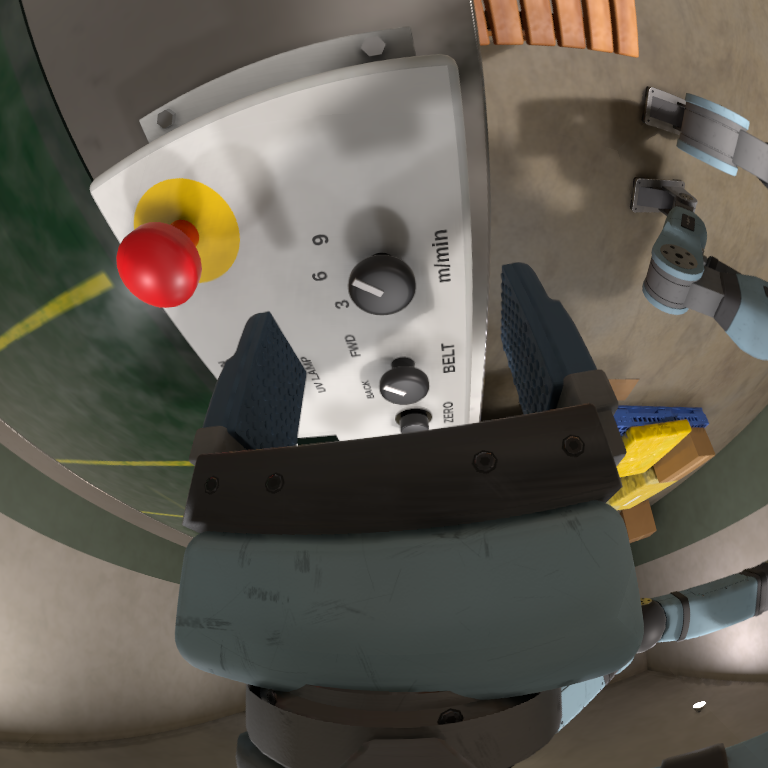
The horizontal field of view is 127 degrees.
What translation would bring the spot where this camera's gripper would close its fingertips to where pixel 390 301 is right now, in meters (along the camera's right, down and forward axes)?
(0.000, -0.013, 0.020)

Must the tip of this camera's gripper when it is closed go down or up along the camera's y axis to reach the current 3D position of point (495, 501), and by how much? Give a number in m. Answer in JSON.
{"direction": "down", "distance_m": 0.044}

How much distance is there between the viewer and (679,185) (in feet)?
2.316

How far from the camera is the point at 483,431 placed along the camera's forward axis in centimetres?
6.5

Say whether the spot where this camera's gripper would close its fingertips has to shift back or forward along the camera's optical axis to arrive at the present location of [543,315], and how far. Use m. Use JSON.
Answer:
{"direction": "back", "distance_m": 0.041}

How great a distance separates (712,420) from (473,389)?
3288 millimetres

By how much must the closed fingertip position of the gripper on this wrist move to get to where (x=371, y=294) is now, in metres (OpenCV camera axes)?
(-0.008, -0.016, 0.016)

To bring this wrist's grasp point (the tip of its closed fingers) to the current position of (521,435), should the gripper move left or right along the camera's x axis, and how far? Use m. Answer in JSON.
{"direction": "right", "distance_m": 0.024}

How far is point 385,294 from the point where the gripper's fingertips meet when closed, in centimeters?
2.3

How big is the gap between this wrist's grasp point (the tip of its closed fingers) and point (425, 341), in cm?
7.5

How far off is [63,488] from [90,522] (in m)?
0.461

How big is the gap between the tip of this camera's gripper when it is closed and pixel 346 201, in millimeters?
58

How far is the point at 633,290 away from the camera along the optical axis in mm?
1106

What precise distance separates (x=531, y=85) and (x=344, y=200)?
0.917 m

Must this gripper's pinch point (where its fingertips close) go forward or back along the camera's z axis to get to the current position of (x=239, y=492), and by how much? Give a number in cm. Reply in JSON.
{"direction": "back", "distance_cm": 6.0}

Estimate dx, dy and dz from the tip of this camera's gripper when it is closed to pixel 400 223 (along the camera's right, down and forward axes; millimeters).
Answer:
(4, -48, 12)

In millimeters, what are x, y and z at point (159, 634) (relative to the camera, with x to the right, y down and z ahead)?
(-2650, 2957, 2699)

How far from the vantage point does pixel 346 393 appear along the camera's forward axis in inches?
9.48

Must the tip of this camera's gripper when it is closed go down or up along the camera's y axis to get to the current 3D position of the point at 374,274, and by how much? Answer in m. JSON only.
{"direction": "up", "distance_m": 0.022}

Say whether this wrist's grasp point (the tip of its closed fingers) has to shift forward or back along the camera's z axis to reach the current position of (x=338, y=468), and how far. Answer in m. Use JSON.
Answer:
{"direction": "back", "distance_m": 0.061}
